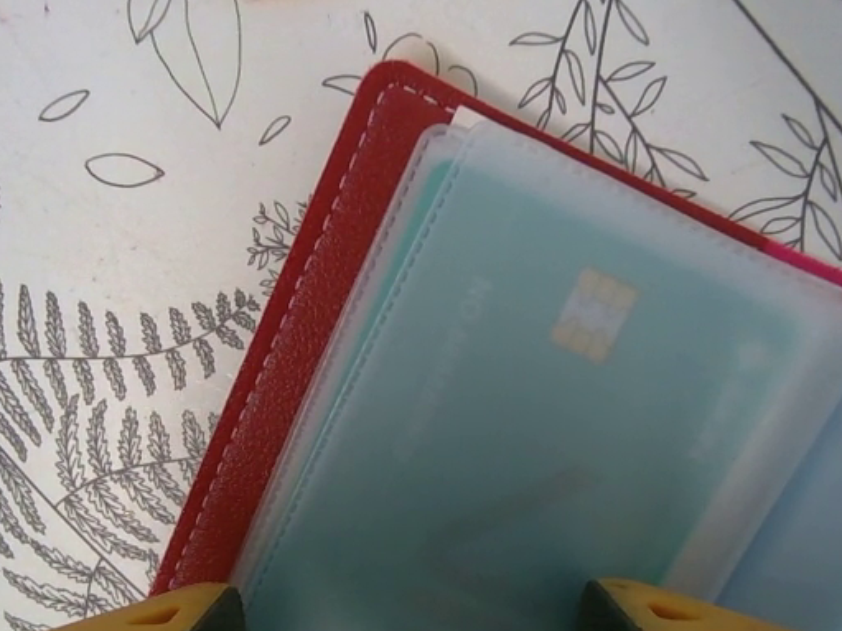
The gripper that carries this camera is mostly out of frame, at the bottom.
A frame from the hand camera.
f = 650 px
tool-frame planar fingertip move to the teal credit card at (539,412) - right: 0.7 inches and up: 1.0 inches
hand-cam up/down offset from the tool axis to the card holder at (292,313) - up: 1.5 inches
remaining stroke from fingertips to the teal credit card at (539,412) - 0.5 inches
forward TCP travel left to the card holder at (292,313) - 0.9 inches
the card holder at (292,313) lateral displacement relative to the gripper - left: 0.7 inches
